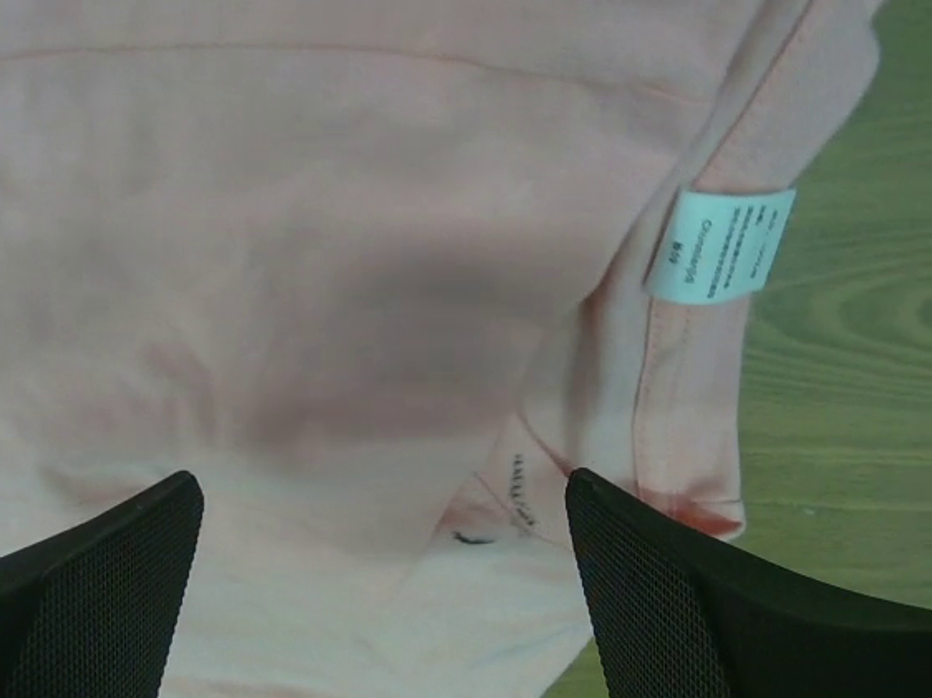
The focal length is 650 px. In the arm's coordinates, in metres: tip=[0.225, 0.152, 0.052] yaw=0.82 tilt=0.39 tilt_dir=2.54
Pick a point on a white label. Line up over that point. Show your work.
White label: at (720, 244)
Where the gripper would land: (392, 404)
Offset right in the picture ≈ 0.078 m
Offset up in the picture ≈ 0.048 m
Picture right, in the arm's axes = (cos(yaw), sin(yaw)) = (cos(0.82), sin(0.82)) = (0.682, 0.731)
Picture up, in the arm's axes = (-sin(yaw), cos(yaw)) = (-0.731, 0.682)
Move = offset right × picture right + offset up × picture up = 0.078 × (0.682, 0.731) + 0.048 × (-0.731, 0.682) = (0.018, 0.090) m
New position = tip + move = (0.225, 0.152) + (0.018, 0.090) = (0.243, 0.242) m
Length of the move = √(0.018² + 0.090²) = 0.092 m
Lined up before the move (within 0.02 m)? 0.092 ≥ 0.02, so no
